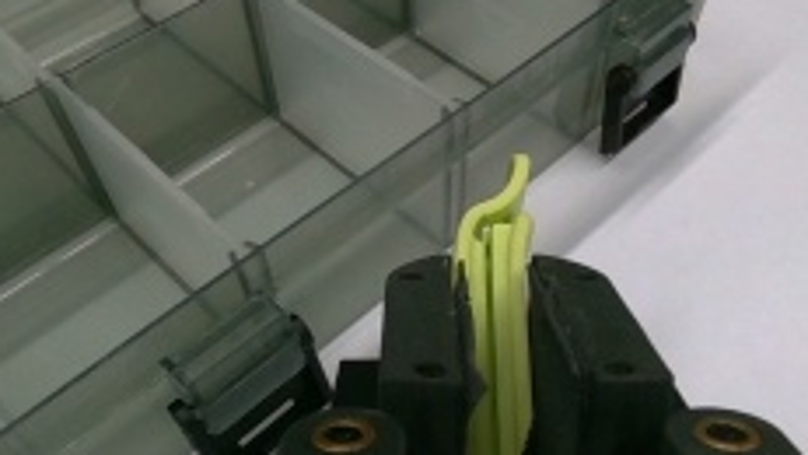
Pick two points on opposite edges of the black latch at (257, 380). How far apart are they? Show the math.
Real span: about 2.6 cm
Opposite edges: (183, 433), (312, 342)
Span in pixels = sqrt((312 - 183)^2 + (433 - 342)^2) = 158 px
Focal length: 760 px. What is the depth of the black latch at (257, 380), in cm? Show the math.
Depth = focal length * real span / span in pixels = 760 * 2.6 / 158 = 12.5 cm
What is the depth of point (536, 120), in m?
0.165
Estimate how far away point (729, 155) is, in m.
0.191
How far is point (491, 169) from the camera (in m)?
0.164
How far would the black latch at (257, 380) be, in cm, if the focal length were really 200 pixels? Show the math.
Depth = focal length * real span / span in pixels = 200 * 2.6 / 158 = 3.3 cm
